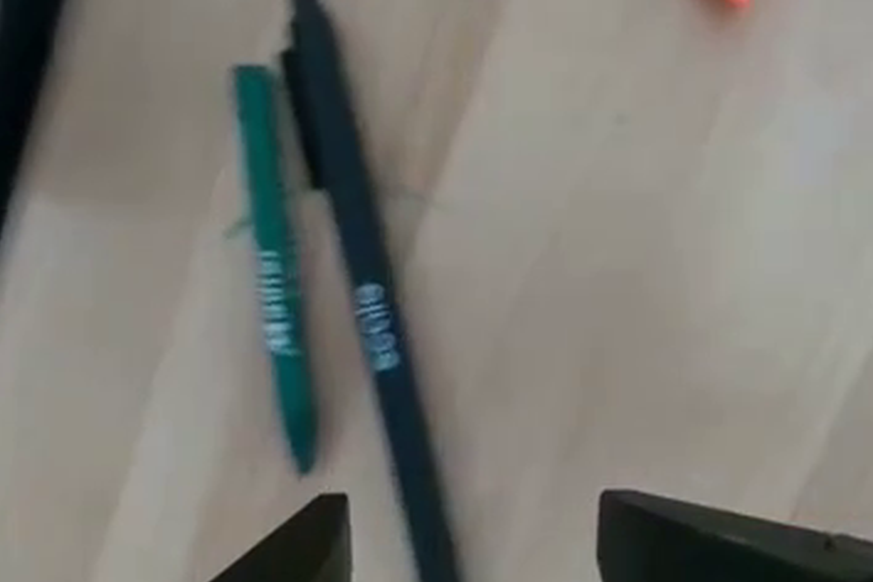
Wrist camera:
TCP advance needed to reach the black pen: 8 cm
the black pen lateral side relative to the gripper: left
up/down move to align with the black pen (tool frame): up by 6 cm
